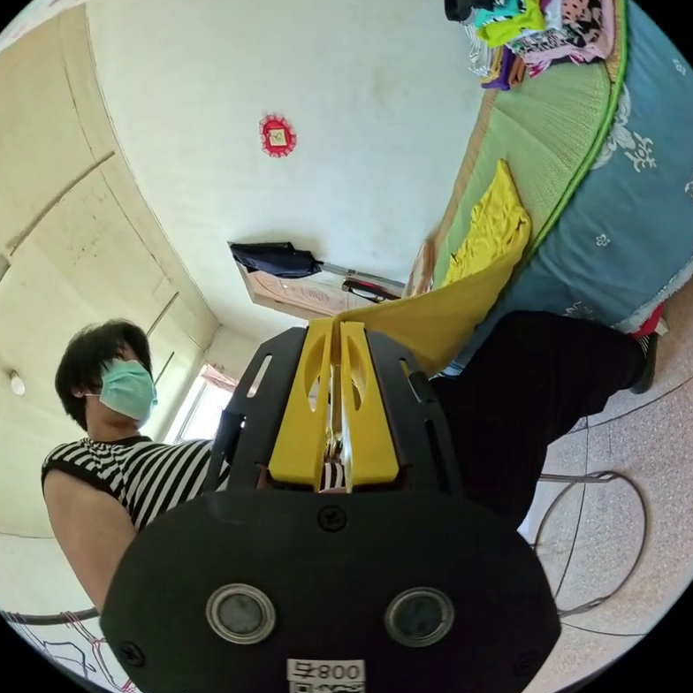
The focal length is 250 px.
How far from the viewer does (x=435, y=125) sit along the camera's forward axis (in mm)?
1085

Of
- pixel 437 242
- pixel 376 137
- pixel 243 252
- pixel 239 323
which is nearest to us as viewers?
pixel 376 137

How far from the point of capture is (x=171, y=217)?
7.903 feet

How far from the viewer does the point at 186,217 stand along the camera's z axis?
2365 millimetres

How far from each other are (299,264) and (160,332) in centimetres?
271.3

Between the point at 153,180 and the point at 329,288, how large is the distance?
2.533 m

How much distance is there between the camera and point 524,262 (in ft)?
1.521

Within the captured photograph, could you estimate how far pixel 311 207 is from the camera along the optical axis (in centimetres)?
192.3

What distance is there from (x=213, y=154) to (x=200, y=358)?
3884 millimetres

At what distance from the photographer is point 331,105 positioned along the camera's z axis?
1120 mm

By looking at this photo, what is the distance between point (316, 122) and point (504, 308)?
66.50 inches

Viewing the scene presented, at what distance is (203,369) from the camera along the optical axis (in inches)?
172.71

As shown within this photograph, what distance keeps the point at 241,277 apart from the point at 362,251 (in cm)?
185.6

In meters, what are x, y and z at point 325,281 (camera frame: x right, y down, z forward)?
(-0.236, -0.738, 2.750)

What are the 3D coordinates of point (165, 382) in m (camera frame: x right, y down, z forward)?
(-3.212, 0.691, 3.700)

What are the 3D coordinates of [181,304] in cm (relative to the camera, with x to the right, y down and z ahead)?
(-274.2, -66.4, 352.8)

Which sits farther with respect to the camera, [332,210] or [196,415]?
[196,415]

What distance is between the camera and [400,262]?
7.213ft

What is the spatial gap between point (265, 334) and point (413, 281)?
3.192 m

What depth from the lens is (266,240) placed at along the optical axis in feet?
7.967

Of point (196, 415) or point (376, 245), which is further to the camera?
point (196, 415)

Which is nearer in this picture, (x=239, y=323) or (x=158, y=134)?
(x=158, y=134)

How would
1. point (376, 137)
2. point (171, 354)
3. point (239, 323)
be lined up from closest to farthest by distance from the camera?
point (376, 137)
point (171, 354)
point (239, 323)
